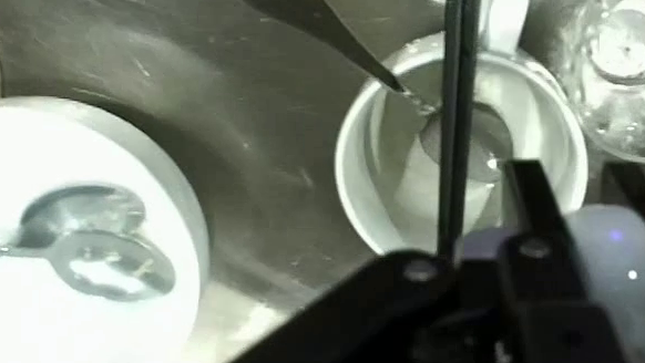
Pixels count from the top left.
Depth to point (x=338, y=167), please.
Answer: approx. 0.356 m
Quick one: point (x=555, y=121) nearer the lens than point (x=24, y=29)? (Y/N)
Answer: Y
Work out how far point (x=490, y=114) is from the camera's viewpoint.
Answer: approx. 0.390 m
What's the distance to point (x=194, y=279) from the camera position?
Answer: approx. 0.422 m
Which is more close to camera, point (x=157, y=352) or point (x=548, y=115)?
Answer: point (x=548, y=115)
Quick check: how far is point (x=194, y=279) from point (x=490, y=114)?
Answer: approx. 0.169 m
Estimate the distance that separates point (x=24, y=29) and point (x=157, y=352).
Answer: approx. 0.181 m
